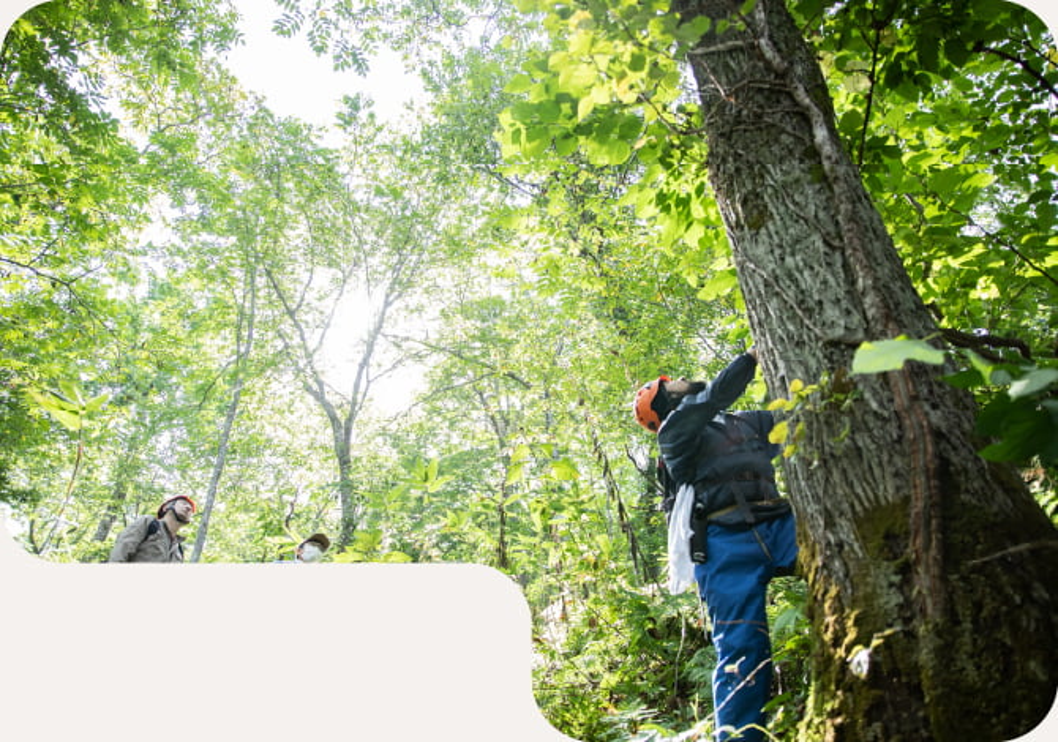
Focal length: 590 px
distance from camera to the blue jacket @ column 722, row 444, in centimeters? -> It's roughly 259.0 centimeters from the lens.
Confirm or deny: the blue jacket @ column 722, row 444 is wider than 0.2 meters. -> yep
